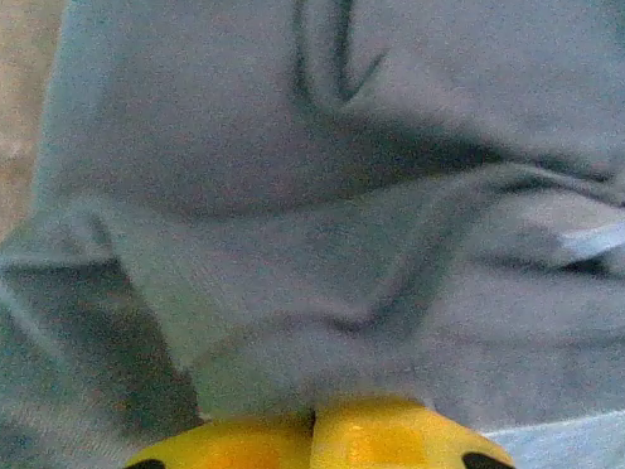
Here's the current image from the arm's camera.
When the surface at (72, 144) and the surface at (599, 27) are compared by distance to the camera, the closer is the surface at (72, 144).
